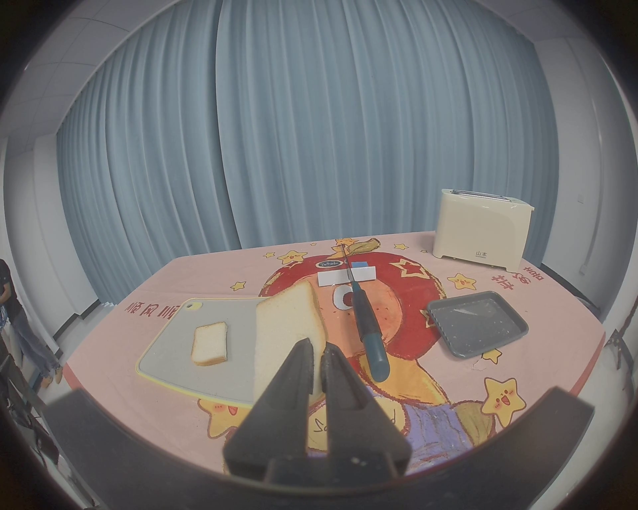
Q1. please estimate depth for the spot at (416, 292)
(Unit: centimeters) Format: JSON
A1. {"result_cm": 28.6}

Q2. please estimate depth for the spot at (325, 269)
(Unit: centimeters) Format: JSON
A2. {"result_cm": 39.9}

Q3. please estimate depth for the spot at (381, 304)
(Unit: centimeters) Format: JSON
A3. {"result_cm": 27.3}

Q4. please estimate depth for the spot at (211, 232)
(Unit: centimeters) Format: JSON
A4. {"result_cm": 104.7}

